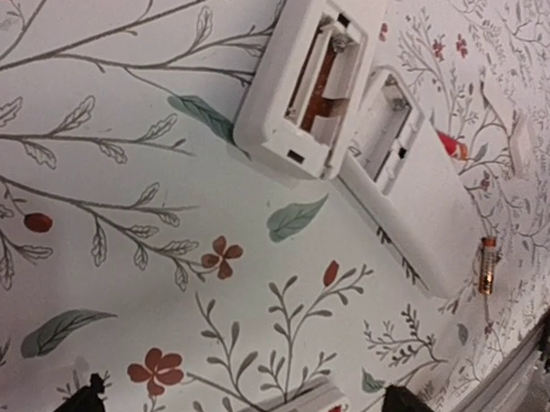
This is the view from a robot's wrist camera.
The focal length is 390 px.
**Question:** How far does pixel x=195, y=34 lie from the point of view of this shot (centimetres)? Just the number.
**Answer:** 11.9

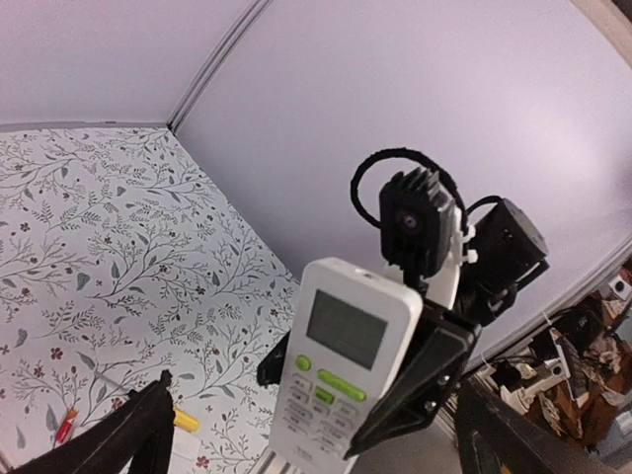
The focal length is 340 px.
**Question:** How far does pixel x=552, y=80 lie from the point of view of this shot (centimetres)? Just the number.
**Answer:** 53.4

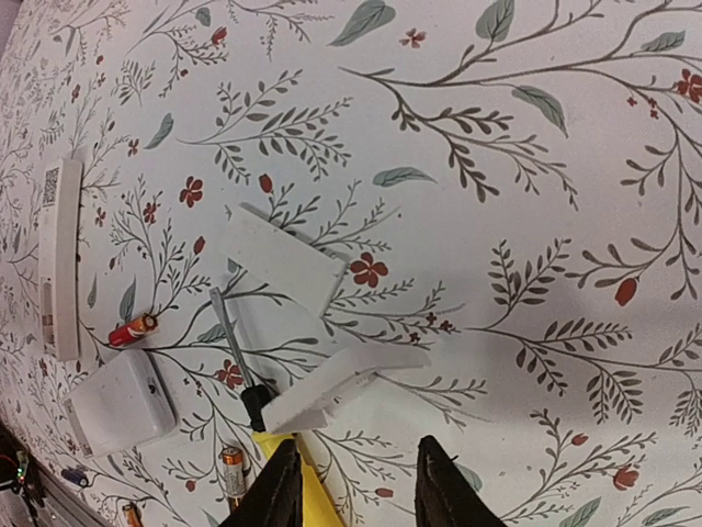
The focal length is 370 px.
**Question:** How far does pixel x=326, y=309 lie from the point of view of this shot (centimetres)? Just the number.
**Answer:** 15.4

